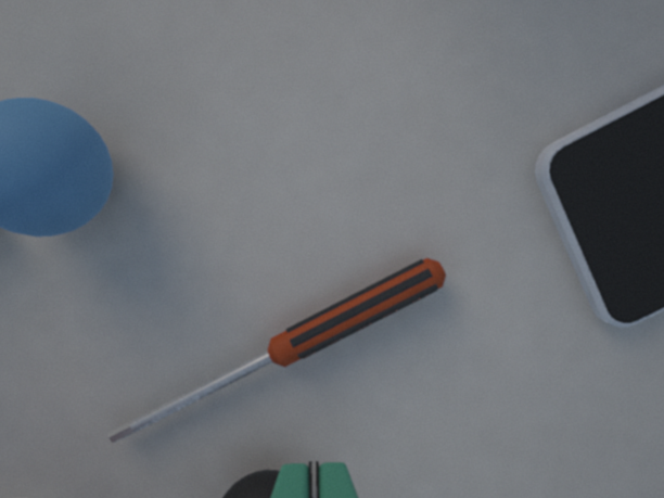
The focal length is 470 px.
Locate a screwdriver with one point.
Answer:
(314, 333)

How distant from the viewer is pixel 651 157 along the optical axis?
6.62 inches

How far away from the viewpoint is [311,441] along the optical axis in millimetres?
187

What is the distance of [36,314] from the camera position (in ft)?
0.58

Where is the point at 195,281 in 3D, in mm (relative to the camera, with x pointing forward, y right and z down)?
(177, -52, 12)

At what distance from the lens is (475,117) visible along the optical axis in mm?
172

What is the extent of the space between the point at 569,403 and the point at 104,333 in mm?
185

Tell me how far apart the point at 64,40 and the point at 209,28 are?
0.05m

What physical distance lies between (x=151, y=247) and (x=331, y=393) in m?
0.09

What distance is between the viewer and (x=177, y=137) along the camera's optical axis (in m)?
0.17

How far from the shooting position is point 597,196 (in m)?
0.17

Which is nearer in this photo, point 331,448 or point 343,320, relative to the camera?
point 343,320

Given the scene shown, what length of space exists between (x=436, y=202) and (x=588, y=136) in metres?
0.06

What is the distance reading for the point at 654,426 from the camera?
19.2 cm

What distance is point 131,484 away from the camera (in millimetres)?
187

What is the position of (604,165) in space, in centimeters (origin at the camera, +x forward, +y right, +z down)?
(16.8, 9.6, -2.9)
